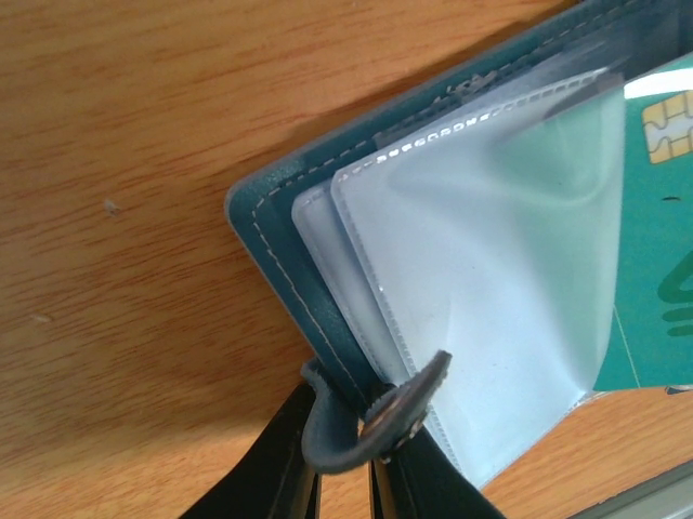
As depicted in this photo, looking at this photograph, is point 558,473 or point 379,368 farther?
point 558,473

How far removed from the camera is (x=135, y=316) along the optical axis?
0.074 meters

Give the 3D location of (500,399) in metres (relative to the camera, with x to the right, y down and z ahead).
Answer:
(0.037, 0.033, 0.098)

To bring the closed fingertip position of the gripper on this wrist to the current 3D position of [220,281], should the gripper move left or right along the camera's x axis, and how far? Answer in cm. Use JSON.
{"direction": "left", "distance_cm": 2.3}

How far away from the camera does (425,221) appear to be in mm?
71

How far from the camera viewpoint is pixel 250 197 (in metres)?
0.066

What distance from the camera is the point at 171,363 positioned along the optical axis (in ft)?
0.265

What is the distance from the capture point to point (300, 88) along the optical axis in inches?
2.53

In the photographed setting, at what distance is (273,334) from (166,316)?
20 millimetres

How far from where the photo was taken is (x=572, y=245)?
0.083 metres

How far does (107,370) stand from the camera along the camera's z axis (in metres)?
0.077

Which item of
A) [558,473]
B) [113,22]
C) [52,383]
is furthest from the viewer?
[558,473]

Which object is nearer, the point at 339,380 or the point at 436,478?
the point at 436,478

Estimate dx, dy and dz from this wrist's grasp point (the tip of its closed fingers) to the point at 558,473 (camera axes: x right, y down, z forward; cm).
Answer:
(7.6, 4.3, 5.3)

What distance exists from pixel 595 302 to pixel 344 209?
0.062 metres

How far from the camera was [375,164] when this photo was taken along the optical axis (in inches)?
2.54

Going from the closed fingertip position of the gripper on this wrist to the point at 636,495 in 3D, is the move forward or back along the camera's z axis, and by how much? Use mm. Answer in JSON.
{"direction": "forward", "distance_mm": 94}

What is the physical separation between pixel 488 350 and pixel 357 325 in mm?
31

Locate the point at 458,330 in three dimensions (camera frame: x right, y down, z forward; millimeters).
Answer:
(23, 15, 84)

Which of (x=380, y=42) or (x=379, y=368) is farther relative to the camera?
(x=379, y=368)

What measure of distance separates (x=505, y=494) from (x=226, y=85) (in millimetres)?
154

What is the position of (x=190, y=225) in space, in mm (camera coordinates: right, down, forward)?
(-25, -5, 69)

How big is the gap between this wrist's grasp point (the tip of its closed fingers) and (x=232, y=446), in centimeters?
2.7

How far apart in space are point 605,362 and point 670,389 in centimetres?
6.3

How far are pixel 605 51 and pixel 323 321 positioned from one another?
0.067m

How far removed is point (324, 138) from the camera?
0.219ft

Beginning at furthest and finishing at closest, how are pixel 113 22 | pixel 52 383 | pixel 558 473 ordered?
pixel 558 473, pixel 52 383, pixel 113 22
